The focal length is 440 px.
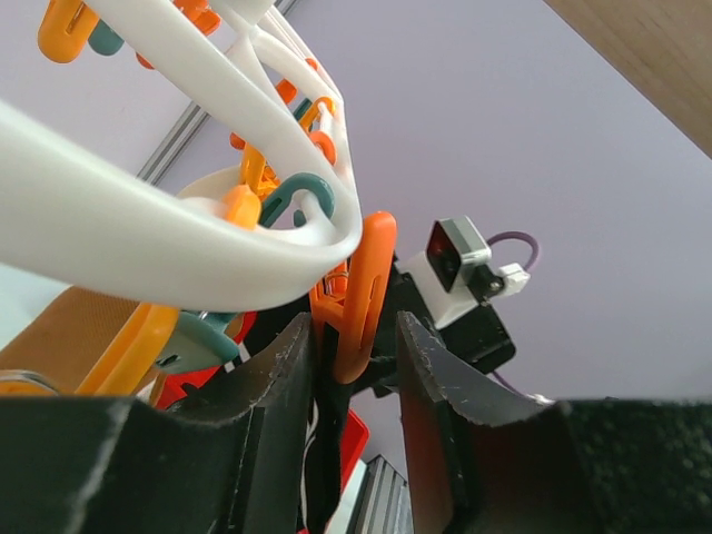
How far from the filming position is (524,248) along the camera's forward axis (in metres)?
0.731

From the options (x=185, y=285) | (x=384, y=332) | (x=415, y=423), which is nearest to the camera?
(x=185, y=285)

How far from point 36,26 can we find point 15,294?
0.323m

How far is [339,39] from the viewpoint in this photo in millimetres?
731

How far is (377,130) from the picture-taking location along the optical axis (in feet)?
2.450

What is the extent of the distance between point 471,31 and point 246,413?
0.760m

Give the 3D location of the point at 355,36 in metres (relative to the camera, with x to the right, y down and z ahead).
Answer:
(-0.007, -0.391, 0.725)

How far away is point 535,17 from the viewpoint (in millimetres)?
662

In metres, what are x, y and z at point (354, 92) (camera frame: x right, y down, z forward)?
(-0.009, -0.301, 0.742)

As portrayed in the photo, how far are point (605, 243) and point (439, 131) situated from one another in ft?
1.072

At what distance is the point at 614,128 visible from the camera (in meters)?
0.666

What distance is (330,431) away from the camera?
13.4 cm

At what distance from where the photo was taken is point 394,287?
0.311 metres

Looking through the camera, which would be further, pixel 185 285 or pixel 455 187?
pixel 455 187

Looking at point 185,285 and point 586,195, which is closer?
point 185,285

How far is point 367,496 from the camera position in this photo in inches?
31.14

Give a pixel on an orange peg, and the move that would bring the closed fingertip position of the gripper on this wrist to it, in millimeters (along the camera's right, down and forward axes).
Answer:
[367, 278], offset (4, -15, -36)
